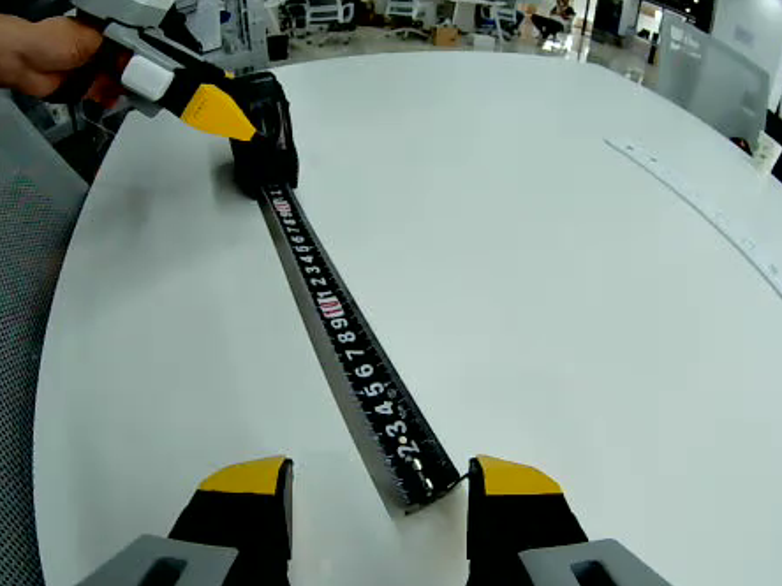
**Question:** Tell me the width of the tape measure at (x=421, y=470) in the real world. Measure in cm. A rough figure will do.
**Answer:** 3 cm

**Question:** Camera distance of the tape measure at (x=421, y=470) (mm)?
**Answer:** 124 mm

